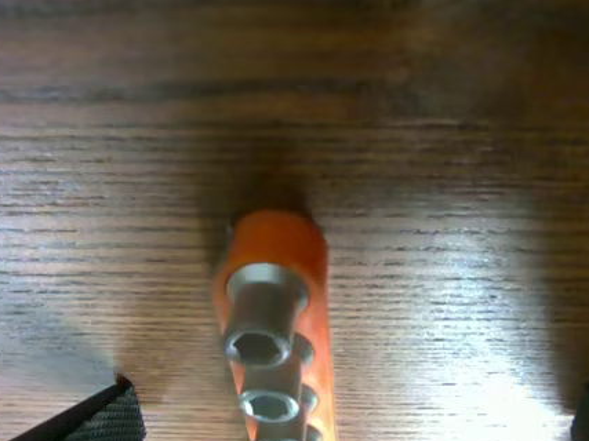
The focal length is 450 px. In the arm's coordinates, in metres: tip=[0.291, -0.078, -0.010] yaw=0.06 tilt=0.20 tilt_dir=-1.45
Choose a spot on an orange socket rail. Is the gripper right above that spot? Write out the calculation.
Orange socket rail: pixel (277, 237)
Where the gripper would land: (350, 398)
Gap right in the image ≈ -0.010 m
Gap up in the image ≈ 0.047 m
Image right, in the arm's axes = (cos(yaw), sin(yaw)) = (cos(0.06), sin(0.06)) = (0.998, 0.060)
Image up, in the arm's axes = (-sin(yaw), cos(yaw)) = (-0.060, 0.998)
Move = gap right × image right + gap up × image up = -0.010 × (0.998, 0.060) + 0.047 × (-0.060, 0.998) = (-0.013, 0.046) m
Goal = tip + move = (0.291, -0.078) + (-0.013, 0.046) = (0.278, -0.032) m
Length of the move = √((-0.013)² + 0.046²) = 0.048 m
Lined up (within 0.02 m)? 0.048 ≥ 0.02, so no
